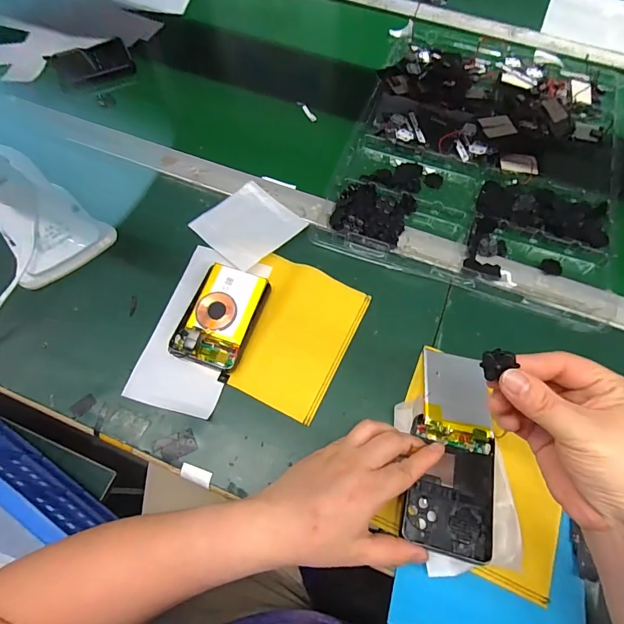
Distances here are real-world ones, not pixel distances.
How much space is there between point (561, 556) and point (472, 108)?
0.524 metres

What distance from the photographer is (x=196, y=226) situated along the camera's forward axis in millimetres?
461

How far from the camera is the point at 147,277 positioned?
437mm

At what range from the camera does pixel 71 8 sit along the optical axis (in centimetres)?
63.0

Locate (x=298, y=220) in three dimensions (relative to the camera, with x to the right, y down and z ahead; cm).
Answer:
(-1.5, -10.6, 46.1)

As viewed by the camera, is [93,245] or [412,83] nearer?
[93,245]

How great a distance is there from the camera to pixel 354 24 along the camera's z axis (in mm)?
660

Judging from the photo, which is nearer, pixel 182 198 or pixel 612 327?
pixel 612 327

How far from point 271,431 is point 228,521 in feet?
0.287

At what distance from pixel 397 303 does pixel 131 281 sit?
29.2 centimetres

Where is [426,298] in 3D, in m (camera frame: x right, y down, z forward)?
(0.124, -0.014, 0.428)

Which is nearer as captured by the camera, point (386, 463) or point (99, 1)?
point (386, 463)

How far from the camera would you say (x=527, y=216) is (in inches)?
18.23

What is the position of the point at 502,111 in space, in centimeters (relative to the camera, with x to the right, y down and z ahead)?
(25.9, -27.3, 53.6)

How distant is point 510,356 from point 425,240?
0.239 metres

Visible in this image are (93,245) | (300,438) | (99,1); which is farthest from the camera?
(99,1)

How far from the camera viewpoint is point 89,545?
11.68 inches

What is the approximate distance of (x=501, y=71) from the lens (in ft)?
1.859

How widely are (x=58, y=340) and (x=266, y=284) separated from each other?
0.216 m

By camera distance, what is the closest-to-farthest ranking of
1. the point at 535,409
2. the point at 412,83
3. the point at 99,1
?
1. the point at 535,409
2. the point at 412,83
3. the point at 99,1

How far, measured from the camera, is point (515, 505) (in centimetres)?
33.5

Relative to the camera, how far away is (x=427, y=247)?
45.5cm

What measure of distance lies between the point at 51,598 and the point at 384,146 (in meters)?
0.555
